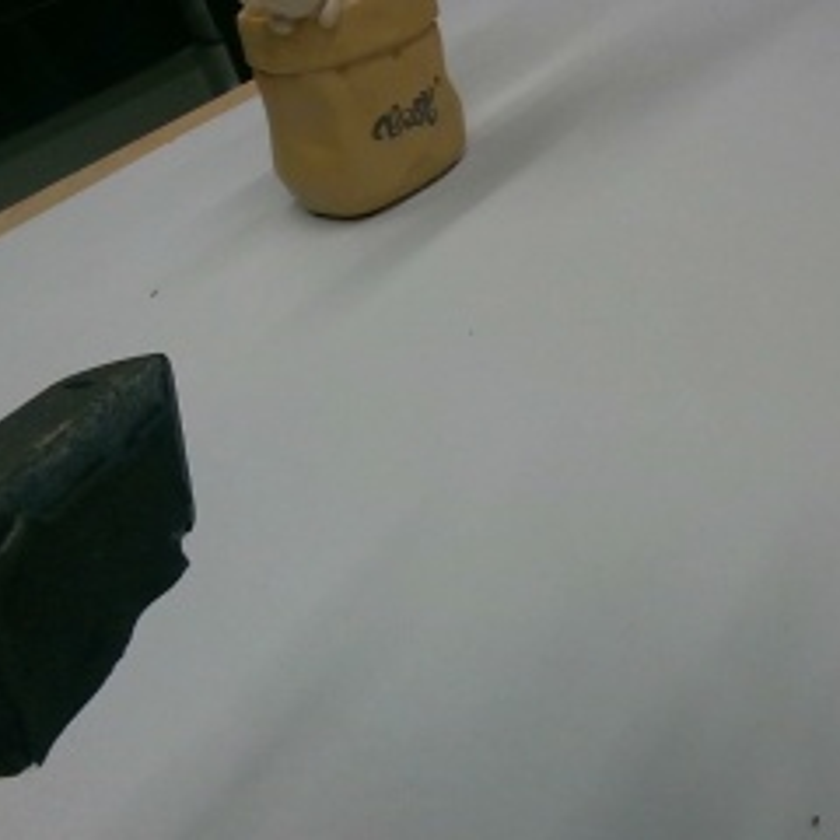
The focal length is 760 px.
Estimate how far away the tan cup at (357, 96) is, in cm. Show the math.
True span ≈ 7.6 cm
Endpoints: (266, 117), (450, 75)
Apparent span = √((450 - 266)² + (117 - 75)²) = 189 px
Depth = focal length · true span / apparent span = 760 · 7.6 / 189 = 30.6 cm
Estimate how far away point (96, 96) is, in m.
1.592
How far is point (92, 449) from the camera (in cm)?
7.6
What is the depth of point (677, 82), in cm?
35.9
